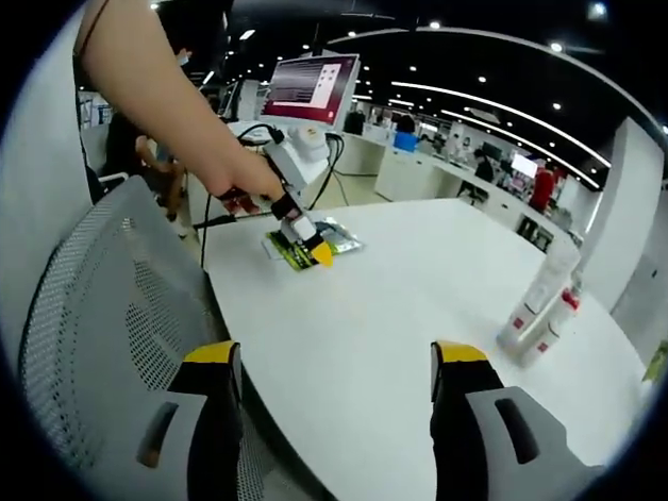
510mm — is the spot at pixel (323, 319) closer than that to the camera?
Yes.
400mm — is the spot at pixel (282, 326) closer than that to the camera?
Yes.
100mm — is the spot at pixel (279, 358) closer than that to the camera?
No.
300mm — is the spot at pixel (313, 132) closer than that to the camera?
Yes.
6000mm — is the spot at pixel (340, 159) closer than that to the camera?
Yes.
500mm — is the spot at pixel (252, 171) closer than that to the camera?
Yes.
